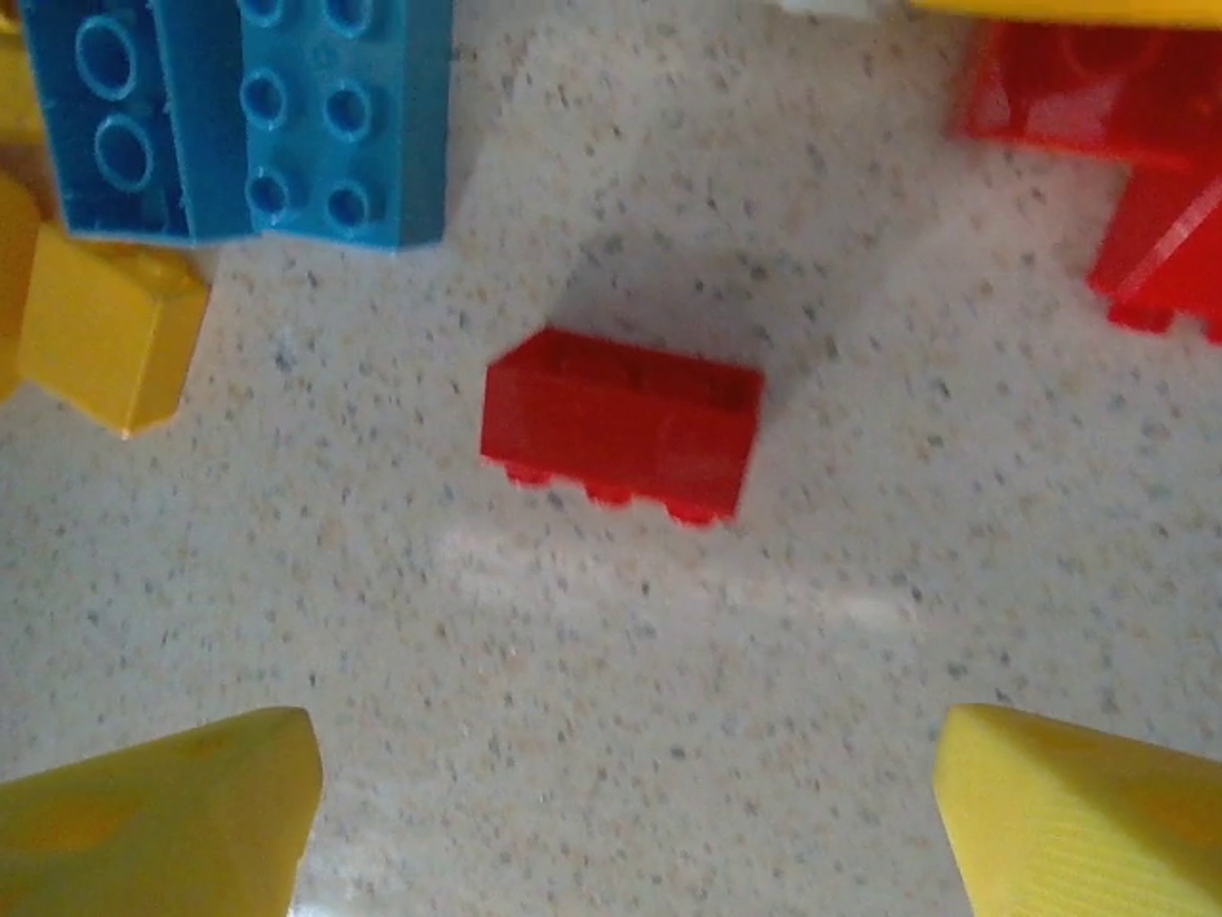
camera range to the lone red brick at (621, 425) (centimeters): 12.8
